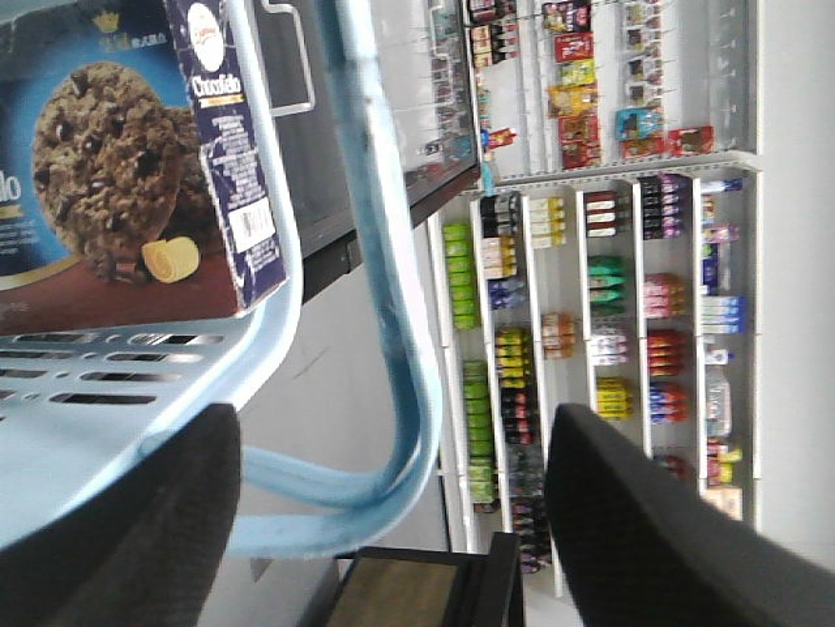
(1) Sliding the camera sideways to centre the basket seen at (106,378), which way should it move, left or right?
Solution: left
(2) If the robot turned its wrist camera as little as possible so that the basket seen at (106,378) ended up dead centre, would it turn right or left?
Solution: left
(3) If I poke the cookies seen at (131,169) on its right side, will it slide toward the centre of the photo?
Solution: no
